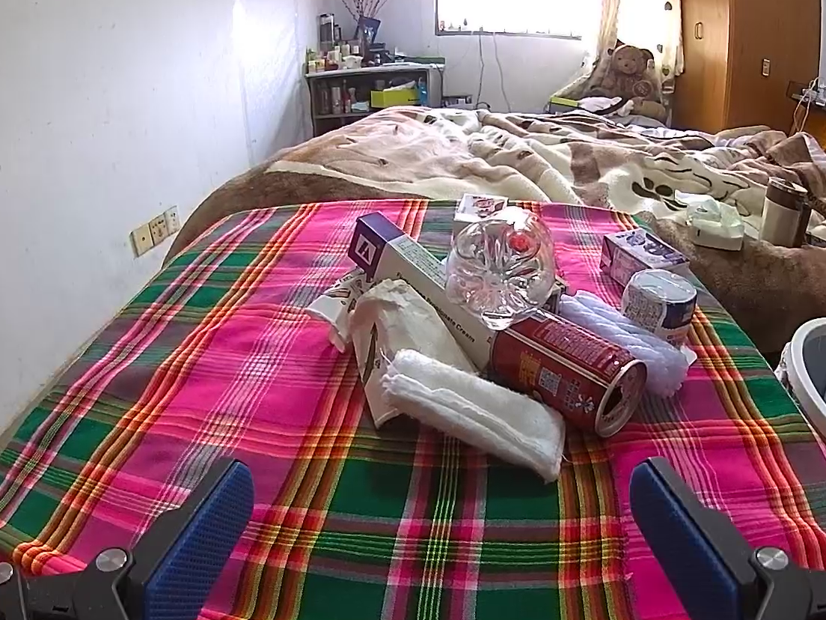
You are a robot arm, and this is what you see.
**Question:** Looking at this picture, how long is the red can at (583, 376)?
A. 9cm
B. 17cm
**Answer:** A

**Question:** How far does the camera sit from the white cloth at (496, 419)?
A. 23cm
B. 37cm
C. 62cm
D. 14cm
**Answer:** A

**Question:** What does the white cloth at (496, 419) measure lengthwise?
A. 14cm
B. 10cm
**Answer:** B

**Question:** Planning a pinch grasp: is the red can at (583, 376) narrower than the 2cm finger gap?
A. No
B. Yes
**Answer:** A

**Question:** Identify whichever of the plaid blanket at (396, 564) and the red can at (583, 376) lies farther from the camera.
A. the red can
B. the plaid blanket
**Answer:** A

